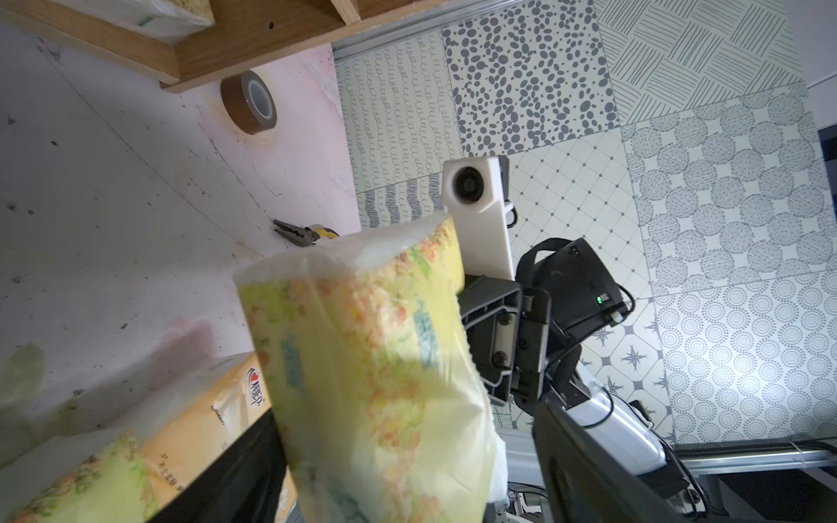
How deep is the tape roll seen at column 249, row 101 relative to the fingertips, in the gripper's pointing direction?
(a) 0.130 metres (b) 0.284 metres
(b)
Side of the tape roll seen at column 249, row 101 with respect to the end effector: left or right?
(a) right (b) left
(b)
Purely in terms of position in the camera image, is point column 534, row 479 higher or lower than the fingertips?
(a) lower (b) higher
(a)
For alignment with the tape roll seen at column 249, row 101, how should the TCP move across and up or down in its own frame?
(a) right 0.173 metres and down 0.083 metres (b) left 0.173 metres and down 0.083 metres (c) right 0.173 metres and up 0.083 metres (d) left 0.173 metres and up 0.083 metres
(d)
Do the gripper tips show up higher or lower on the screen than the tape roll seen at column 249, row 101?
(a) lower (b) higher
(a)
